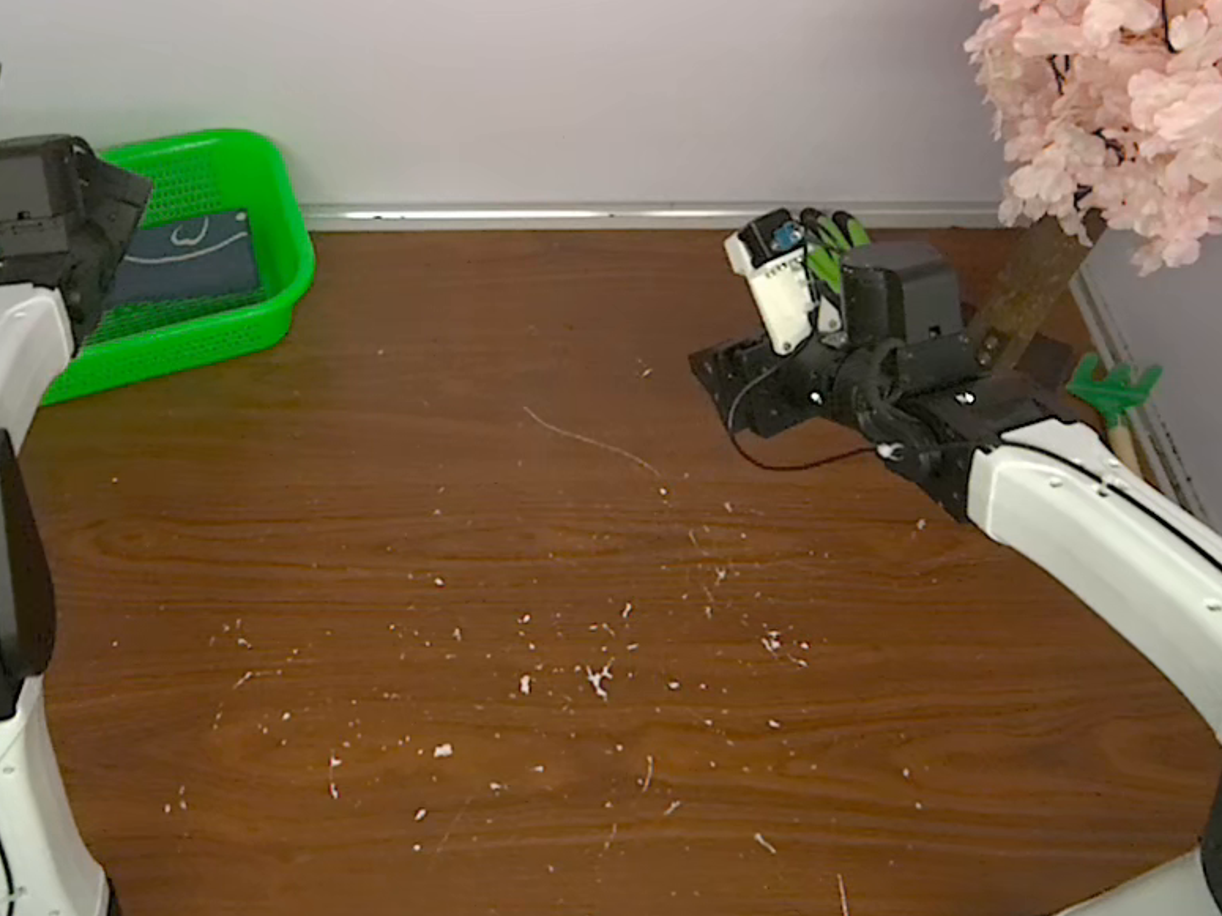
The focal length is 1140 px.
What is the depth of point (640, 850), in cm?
82.6
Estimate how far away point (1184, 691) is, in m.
0.504
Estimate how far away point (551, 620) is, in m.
0.940
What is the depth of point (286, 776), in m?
0.865
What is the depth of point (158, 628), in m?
0.945
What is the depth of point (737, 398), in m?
0.796
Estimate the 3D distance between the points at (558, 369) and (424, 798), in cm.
41.8
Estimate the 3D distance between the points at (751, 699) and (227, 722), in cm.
41.1
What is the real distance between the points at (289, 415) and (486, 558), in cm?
25.0
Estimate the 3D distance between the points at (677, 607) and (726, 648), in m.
0.050
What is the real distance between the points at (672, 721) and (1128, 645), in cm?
41.3
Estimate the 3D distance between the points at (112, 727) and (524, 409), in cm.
44.6
